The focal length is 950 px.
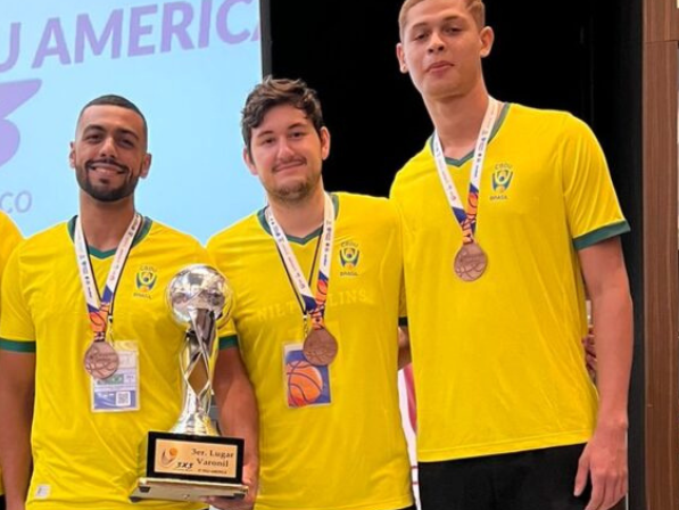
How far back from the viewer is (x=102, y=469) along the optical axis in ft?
6.58

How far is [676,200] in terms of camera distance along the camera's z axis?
2.50 m

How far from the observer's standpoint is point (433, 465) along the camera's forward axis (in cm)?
196

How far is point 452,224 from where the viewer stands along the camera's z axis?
2.02 metres

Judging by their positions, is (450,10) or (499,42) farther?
(499,42)

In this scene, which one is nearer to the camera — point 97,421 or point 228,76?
point 97,421

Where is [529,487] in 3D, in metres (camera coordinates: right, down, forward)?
(0.38, 0.46, 1.91)

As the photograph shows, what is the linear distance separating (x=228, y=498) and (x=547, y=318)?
75 centimetres

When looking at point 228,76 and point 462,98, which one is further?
point 228,76

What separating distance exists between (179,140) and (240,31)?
457mm

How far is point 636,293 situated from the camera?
3570mm

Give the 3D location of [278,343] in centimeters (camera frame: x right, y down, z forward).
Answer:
(-13, 19, 207)

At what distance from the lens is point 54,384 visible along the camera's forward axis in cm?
207

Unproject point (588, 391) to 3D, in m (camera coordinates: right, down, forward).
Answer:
(0.51, 0.28, 2.00)

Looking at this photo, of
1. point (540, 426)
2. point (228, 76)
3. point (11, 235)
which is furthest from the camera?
point (228, 76)

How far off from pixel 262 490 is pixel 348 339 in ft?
1.22

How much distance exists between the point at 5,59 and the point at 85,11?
359 millimetres

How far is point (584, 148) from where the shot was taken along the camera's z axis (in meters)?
2.02

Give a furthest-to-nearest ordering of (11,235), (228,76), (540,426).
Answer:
1. (228,76)
2. (11,235)
3. (540,426)

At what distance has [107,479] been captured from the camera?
2.00m

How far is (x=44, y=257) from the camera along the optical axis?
2151mm

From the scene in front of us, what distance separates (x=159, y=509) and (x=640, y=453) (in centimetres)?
216

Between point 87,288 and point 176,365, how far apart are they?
268 mm
